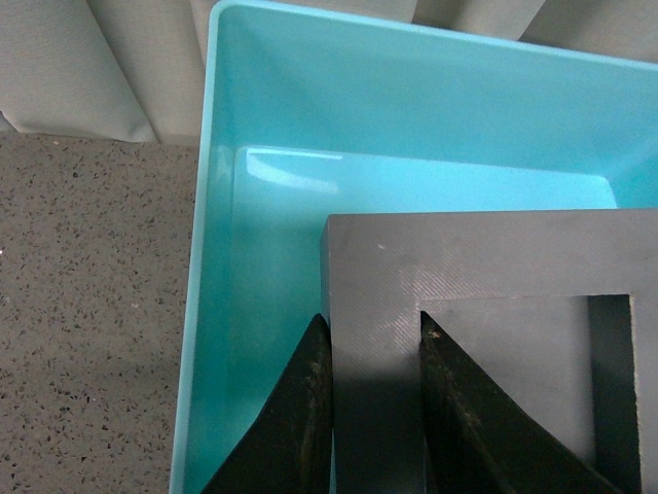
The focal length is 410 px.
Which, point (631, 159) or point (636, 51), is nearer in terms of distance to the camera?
point (636, 51)

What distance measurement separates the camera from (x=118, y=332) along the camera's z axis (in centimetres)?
21.9

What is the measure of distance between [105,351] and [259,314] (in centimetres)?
8.3

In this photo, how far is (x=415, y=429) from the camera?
87 millimetres

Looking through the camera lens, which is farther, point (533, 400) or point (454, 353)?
point (533, 400)

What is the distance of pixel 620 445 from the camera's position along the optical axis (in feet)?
0.328

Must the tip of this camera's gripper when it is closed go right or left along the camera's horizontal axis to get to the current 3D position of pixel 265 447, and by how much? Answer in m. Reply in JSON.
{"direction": "left", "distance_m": 0.020}

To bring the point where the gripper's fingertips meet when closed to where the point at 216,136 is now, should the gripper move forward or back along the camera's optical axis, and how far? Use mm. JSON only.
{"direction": "forward", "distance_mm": 68}

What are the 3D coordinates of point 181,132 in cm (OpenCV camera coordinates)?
(-9.6, -7.9, 26.8)

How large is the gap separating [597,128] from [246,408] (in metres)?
0.287

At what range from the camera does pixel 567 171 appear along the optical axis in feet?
1.072

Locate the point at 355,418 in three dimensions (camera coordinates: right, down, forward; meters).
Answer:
(0.006, 0.035, 0.086)

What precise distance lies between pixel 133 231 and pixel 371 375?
0.667ft

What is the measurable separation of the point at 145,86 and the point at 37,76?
5.4 centimetres

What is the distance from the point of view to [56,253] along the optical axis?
0.229 meters

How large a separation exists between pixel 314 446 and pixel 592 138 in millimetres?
313

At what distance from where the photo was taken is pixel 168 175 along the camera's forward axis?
0.261 meters

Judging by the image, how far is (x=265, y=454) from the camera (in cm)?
6.1

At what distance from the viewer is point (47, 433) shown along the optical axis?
0.643 ft

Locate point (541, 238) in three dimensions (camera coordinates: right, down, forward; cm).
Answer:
(5.0, -0.3, 9.5)

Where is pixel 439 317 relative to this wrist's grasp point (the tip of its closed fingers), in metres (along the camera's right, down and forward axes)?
(0.018, -0.002, 0.003)

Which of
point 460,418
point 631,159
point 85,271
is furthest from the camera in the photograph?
point 631,159

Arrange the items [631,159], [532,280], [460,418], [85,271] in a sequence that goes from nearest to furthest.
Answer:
[460,418], [532,280], [85,271], [631,159]

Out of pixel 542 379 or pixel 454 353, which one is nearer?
pixel 454 353

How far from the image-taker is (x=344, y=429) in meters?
0.085

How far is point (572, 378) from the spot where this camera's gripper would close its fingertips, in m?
0.056

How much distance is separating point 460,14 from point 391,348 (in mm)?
195
